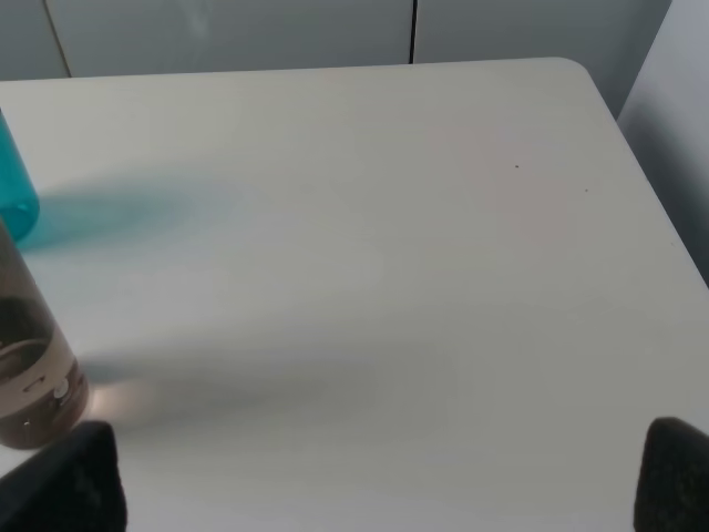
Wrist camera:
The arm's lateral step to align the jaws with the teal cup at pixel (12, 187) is 235 mm left.
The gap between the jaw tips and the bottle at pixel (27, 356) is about 275 mm.
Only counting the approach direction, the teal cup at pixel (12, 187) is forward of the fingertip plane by 376 mm.
